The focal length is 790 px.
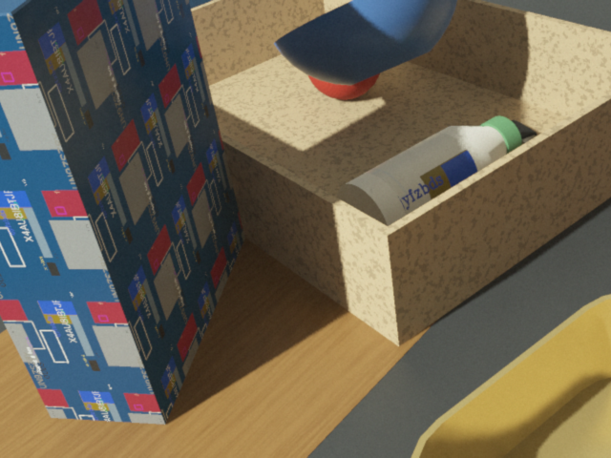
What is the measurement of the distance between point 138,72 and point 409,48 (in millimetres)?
214

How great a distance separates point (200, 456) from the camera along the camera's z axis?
38.5 cm

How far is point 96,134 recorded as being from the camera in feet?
1.106

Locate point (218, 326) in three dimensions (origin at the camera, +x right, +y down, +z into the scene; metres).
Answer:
(-0.051, 0.057, 0.461)

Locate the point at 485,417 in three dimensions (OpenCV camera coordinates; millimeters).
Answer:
(76, 79, 330)

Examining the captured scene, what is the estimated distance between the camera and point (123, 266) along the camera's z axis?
0.360 m

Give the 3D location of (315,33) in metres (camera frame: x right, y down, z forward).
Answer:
(0.007, -0.127, 0.510)

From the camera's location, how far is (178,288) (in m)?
0.420

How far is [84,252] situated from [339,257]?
146mm

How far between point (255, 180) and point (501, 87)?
0.856 feet

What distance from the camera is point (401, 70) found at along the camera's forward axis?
27.61 inches

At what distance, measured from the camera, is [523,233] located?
459 mm

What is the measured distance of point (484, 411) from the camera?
1.074 feet

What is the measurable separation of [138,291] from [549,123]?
0.355 m

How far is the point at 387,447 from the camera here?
0.373 meters

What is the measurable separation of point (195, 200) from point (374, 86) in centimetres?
29.0

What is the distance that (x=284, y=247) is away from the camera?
0.486 m

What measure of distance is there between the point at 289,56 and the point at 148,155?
193mm
